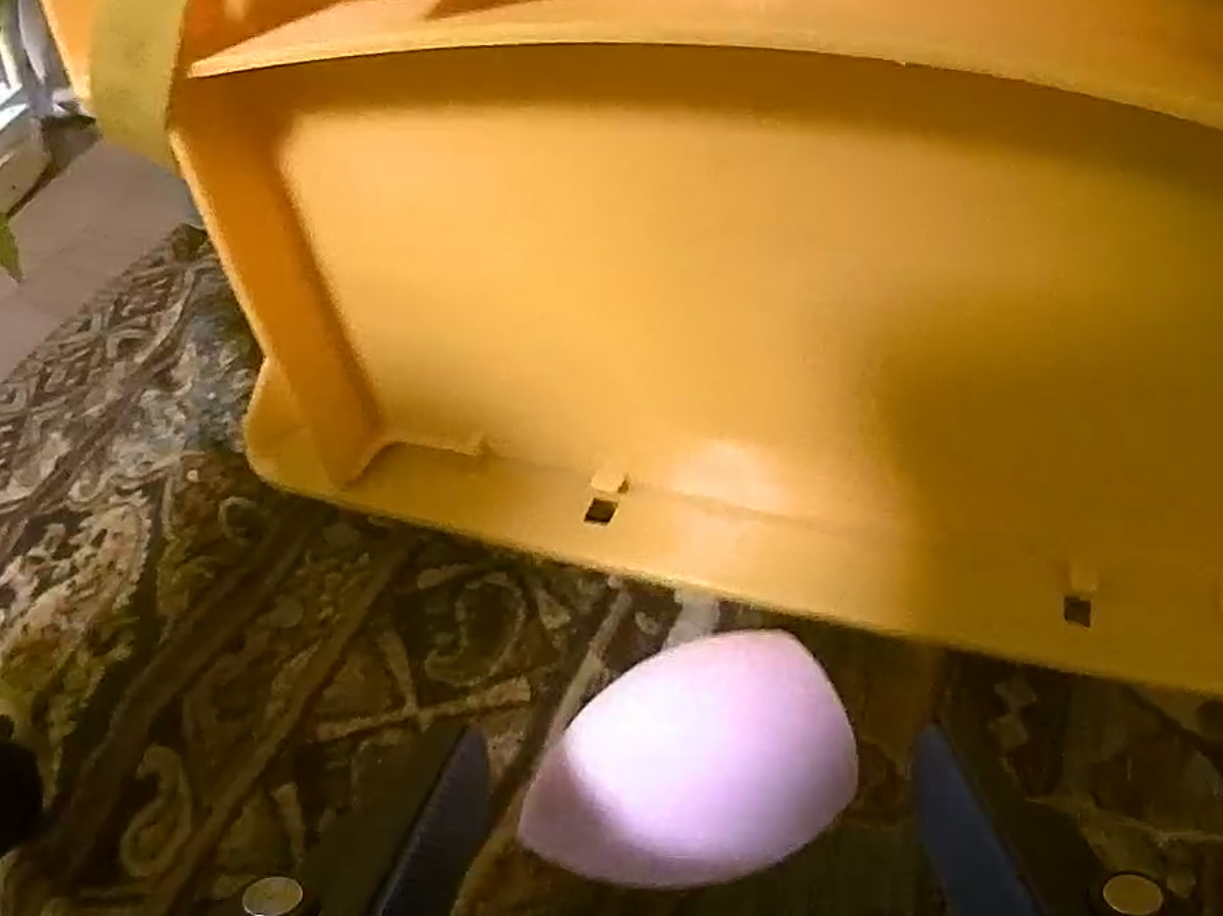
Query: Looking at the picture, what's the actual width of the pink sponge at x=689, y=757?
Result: ~3.6 cm
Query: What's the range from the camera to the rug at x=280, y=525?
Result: ~18.8 cm
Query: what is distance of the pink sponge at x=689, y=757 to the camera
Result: ~11.7 cm
